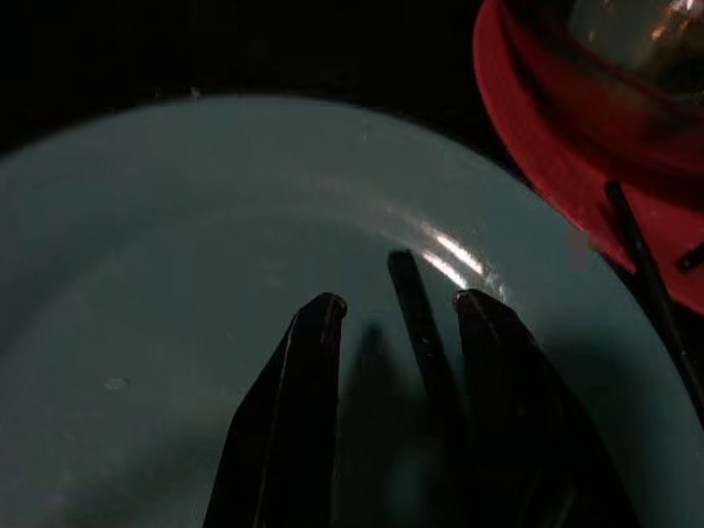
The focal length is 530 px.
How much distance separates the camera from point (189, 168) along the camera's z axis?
0.516 feet

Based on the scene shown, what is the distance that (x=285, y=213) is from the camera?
15.9 centimetres

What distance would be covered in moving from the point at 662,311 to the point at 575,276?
2.7cm

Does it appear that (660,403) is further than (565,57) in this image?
No

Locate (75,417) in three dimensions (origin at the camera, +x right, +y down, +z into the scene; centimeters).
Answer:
(-6.6, 3.7, 12.6)

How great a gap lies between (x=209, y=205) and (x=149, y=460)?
0.236ft

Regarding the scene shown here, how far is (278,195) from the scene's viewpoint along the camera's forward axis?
0.526 ft

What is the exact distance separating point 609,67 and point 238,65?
13.2 centimetres

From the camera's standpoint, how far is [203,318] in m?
0.142

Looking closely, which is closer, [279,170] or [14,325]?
[14,325]

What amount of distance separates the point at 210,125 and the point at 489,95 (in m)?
0.094

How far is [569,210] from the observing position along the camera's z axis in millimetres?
154

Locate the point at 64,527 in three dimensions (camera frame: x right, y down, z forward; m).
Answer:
(-0.062, 0.057, 0.115)

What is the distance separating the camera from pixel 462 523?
123mm

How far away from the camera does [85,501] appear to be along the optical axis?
118mm

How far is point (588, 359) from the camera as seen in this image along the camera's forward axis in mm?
134

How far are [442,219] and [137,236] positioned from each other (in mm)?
89

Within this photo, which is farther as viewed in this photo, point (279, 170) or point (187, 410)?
point (279, 170)

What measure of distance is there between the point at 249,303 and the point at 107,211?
0.049m

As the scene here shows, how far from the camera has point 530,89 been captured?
188mm

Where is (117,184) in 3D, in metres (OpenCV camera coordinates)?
(-0.068, -0.023, 0.152)
